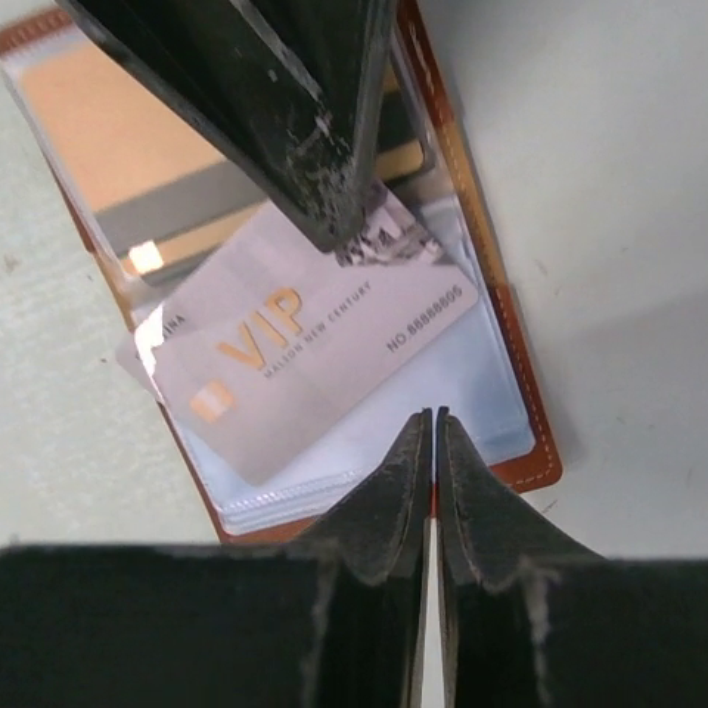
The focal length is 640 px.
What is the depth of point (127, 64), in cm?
11.5
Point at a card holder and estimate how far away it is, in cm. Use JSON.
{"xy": [427, 168], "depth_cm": 16.0}
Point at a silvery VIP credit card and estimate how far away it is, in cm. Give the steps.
Pixel: (292, 323)
Endpoints: (177, 420), (412, 218)
Size in the image = sqrt((412 - 177)^2 + (420 - 218)^2) = 310 px
Real size: about 8.4 cm
Depth = focal length * real size / size in the image = 640 * 8.4 / 310 = 17.3 cm
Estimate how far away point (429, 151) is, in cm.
15.9
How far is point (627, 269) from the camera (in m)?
0.168
